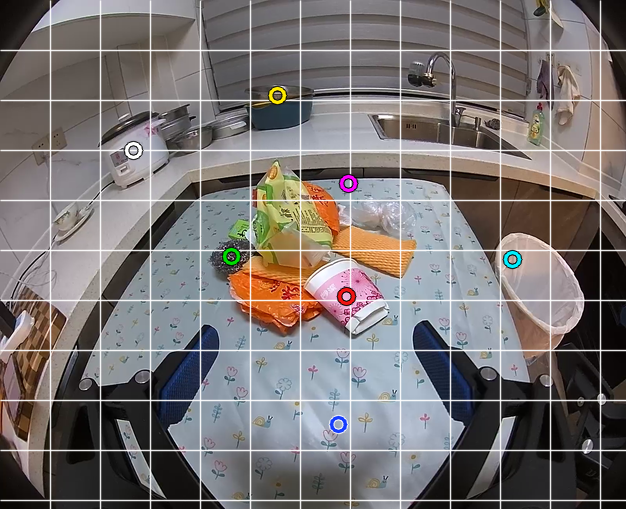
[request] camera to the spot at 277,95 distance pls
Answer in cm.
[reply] 72.2 centimeters
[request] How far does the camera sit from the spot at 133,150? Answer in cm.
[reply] 56.9 centimeters
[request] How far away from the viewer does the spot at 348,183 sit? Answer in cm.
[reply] 56.5 centimeters
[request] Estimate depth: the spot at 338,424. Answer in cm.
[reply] 19.9 centimeters
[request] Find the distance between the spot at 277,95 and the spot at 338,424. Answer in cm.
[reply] 91.9 centimeters
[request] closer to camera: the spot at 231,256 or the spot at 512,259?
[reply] The spot at 231,256
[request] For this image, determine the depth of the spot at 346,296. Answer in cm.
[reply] 27.9 centimeters
